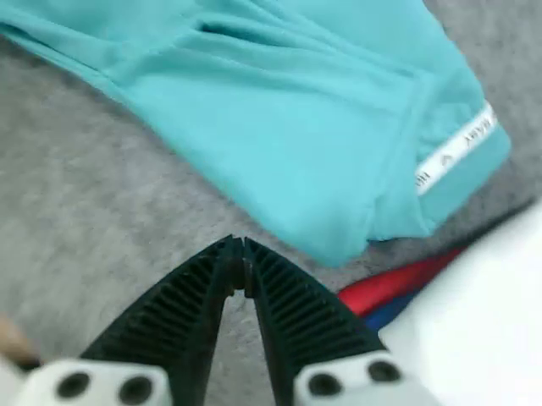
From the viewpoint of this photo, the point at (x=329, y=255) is 200 mm away.
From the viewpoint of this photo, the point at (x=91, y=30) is 165 mm away.
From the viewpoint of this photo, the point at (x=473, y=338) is 167 mm away.
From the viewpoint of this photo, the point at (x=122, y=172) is 192 mm away.
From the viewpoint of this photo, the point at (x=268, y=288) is 108 mm away.
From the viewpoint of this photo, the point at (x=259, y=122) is 182 mm away.
